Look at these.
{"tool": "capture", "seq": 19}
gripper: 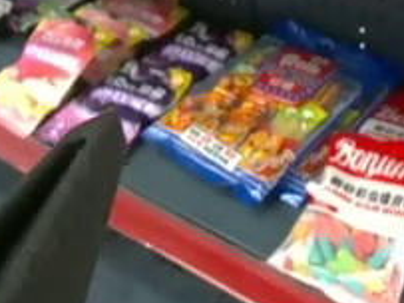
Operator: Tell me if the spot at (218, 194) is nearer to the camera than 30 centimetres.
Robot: no
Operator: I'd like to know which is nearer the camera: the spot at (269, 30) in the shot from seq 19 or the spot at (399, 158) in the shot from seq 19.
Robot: the spot at (399, 158) in the shot from seq 19
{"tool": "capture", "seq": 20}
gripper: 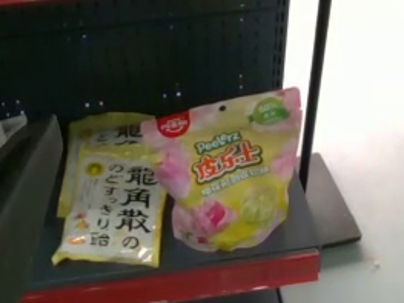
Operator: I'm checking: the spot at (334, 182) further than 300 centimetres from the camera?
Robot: no
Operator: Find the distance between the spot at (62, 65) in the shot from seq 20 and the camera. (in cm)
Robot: 75 centimetres
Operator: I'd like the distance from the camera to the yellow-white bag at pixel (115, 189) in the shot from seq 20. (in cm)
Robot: 68 centimetres
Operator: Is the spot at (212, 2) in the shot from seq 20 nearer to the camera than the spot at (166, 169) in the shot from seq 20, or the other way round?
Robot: the spot at (166, 169) in the shot from seq 20
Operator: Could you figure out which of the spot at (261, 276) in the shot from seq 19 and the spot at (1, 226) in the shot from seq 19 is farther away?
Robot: the spot at (261, 276) in the shot from seq 19
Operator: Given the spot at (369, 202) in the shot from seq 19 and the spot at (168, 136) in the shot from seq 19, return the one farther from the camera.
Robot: the spot at (168, 136) in the shot from seq 19
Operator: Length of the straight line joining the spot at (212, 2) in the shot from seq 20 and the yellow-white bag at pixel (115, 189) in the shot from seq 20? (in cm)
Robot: 29 centimetres
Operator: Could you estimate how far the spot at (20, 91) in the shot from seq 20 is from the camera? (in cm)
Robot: 77 centimetres
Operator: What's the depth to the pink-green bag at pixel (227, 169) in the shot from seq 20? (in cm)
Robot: 57 centimetres
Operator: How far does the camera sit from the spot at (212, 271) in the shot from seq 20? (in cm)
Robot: 63 centimetres
